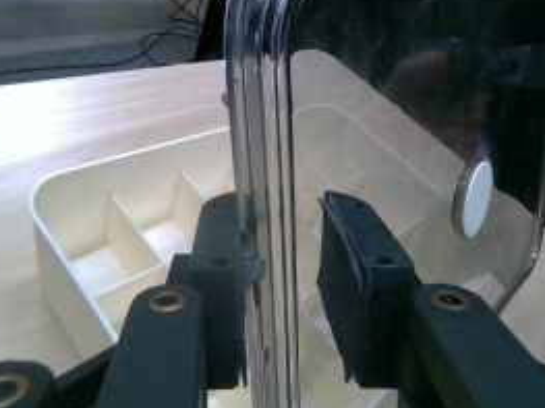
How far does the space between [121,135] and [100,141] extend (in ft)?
0.07

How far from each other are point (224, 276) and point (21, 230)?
10.93 inches

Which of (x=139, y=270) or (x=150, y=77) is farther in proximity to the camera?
(x=150, y=77)

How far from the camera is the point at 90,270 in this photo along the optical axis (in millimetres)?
297

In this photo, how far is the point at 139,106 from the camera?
1.458 feet

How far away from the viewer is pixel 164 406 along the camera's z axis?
51 mm

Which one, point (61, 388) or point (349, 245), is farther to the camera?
point (349, 245)

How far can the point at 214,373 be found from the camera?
0.08 meters

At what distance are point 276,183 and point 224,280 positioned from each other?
0.070 ft

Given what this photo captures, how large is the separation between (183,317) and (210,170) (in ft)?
0.95

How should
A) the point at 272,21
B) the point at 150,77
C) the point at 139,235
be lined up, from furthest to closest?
the point at 150,77 → the point at 139,235 → the point at 272,21

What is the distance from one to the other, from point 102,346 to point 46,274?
66 millimetres

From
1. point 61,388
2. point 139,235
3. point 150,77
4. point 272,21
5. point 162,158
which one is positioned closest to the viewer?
point 61,388

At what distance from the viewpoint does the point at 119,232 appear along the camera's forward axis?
295 mm

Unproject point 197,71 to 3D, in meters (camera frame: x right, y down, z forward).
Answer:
(-0.090, -0.158, 0.529)

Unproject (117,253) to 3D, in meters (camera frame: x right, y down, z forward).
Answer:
(-0.108, 0.035, 0.306)

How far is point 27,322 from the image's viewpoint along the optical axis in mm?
261

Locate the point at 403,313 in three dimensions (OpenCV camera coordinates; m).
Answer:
(0.021, 0.018, 0.076)

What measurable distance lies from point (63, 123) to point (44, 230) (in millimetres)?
200

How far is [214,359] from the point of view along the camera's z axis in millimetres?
79

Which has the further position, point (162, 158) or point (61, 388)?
point (162, 158)

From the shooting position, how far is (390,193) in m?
0.20

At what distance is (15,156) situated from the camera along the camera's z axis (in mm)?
342
